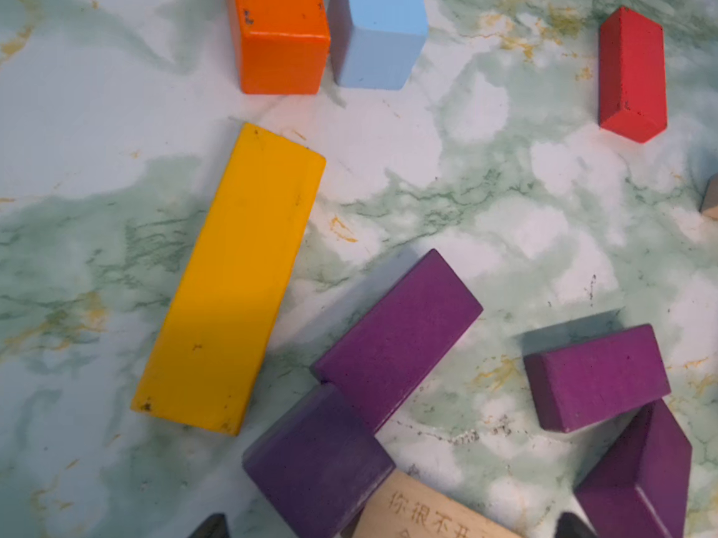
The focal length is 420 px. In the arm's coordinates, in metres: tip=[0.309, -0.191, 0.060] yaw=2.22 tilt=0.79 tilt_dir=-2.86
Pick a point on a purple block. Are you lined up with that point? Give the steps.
Purple block: at (382, 358)
Spot straight below the gripper: (356, 513)
Gap right in the picture: about 0.012 m
Gap up in the picture: about 0.041 m
Picture right, in the arm's axes = (cos(yaw), sin(yaw)) = (cos(2.22), sin(2.22)) = (-0.605, 0.797)
Picture up, in the arm's axes = (-sin(yaw), cos(yaw)) = (-0.797, -0.605)
Move = gap right * picture right + gap up * picture up = 0.012 * (-0.605, 0.797) + 0.041 * (-0.797, -0.605) = (-0.040, -0.015) m
Target = tip + move = (0.309, -0.191) + (-0.040, -0.015) = (0.269, -0.206) m
Length of the move = sqrt((-0.040)^2 + (-0.015)^2) = 0.043 m
Lined up (within 0.02 m)? 0.043 >= 0.02, so no
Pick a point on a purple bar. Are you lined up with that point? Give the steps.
Purple bar: at (595, 378)
Spot straight below the gripper: (356, 513)
Gap right in the picture: about 0.102 m
Gap up in the picture: about 0.037 m
Picture right, in the arm's axes = (cos(yaw), sin(yaw)) = (cos(2.22), sin(2.22)) = (-0.605, 0.797)
Picture up, in the arm's axes = (-sin(yaw), cos(yaw)) = (-0.797, -0.605)
Move = gap right * picture right + gap up * picture up = 0.102 * (-0.605, 0.797) + 0.037 * (-0.797, -0.605) = (-0.091, 0.059) m
Target = tip + move = (0.309, -0.191) + (-0.091, 0.059) = (0.218, -0.132) m
Length of the move = sqrt((-0.091)^2 + 0.059^2) = 0.108 m
Lined up (within 0.02 m)? 0.108 >= 0.02, so no
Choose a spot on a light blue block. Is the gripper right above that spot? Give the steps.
Light blue block: at (378, 9)
Spot straight below the gripper: (356, 513)
Gap right in the picture: about 0.004 m
Gap up in the picture: about 0.154 m
Picture right, in the arm's axes = (cos(yaw), sin(yaw)) = (cos(2.22), sin(2.22)) = (-0.605, 0.797)
Picture up, in the arm's axes = (-sin(yaw), cos(yaw)) = (-0.797, -0.605)
Move = gap right * picture right + gap up * picture up = 0.004 * (-0.605, 0.797) + 0.154 * (-0.797, -0.605) = (-0.125, -0.090) m
Target = tip + move = (0.309, -0.191) + (-0.125, -0.090) = (0.184, -0.281) m
Length of the move = sqrt((-0.125)^2 + (-0.090)^2) = 0.154 m
Lined up (within 0.02 m)? 0.154 >= 0.02, so no
